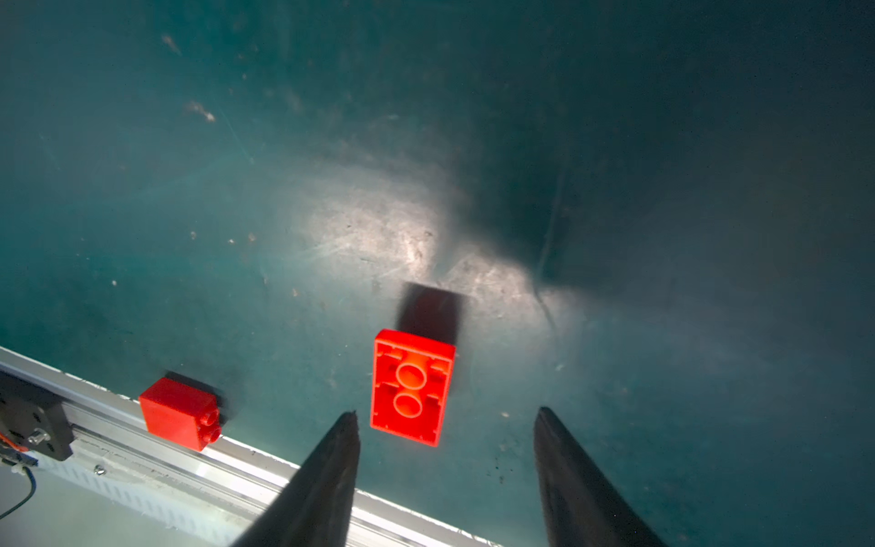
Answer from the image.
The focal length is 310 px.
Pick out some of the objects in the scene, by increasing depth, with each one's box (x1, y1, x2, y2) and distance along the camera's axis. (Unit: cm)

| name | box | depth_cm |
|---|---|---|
| red toy brick | [371, 330, 456, 447] | 12.8 |
| red toy brick | [139, 378, 221, 452] | 17.9 |

